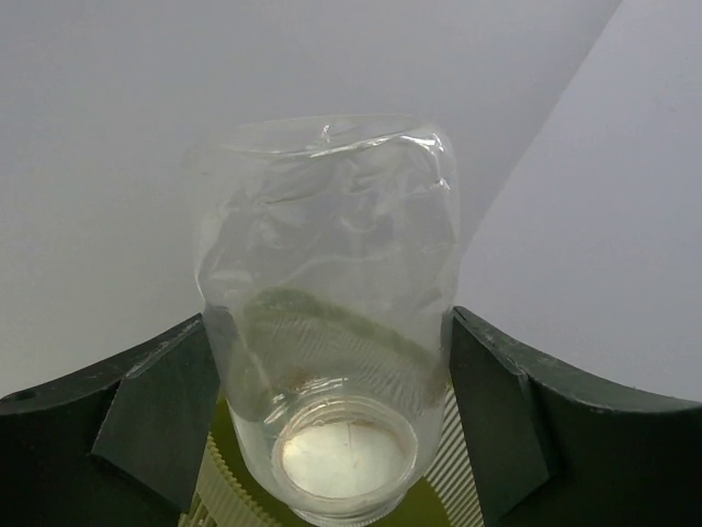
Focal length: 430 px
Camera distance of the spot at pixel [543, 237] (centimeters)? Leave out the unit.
52.6
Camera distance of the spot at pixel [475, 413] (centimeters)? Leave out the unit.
12.2
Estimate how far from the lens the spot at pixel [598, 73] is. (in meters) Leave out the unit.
0.485
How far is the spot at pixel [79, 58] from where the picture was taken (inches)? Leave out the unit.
10.4
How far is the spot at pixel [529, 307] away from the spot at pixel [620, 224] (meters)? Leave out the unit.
0.137
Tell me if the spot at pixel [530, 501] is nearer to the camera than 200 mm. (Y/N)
Y
